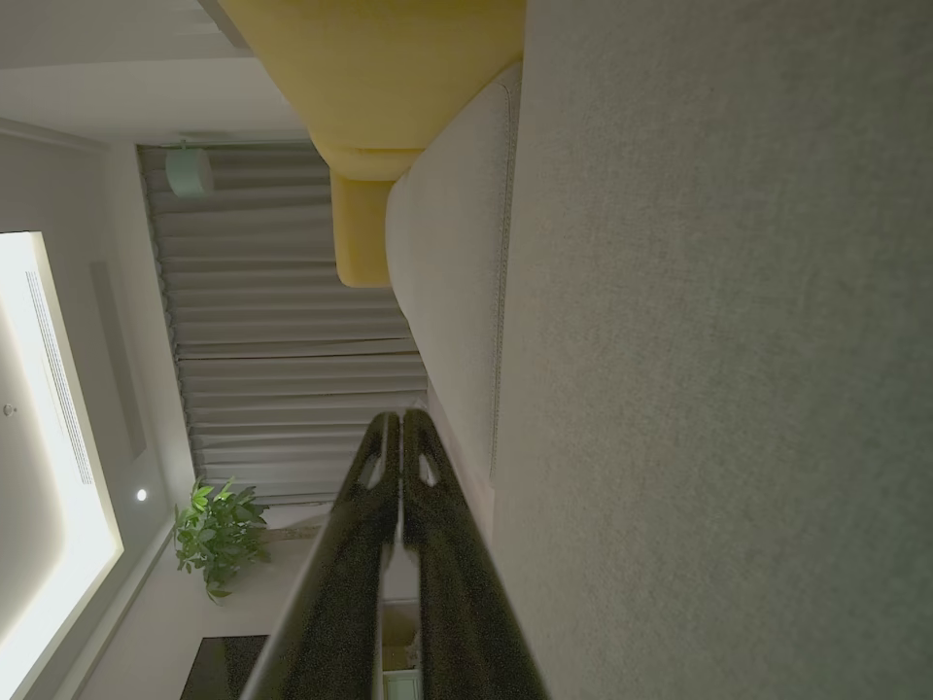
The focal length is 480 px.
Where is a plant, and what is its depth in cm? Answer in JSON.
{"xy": [221, 523], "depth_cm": 345.2}
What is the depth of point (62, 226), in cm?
301.4
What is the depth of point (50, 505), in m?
2.863
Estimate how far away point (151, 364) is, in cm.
390.9
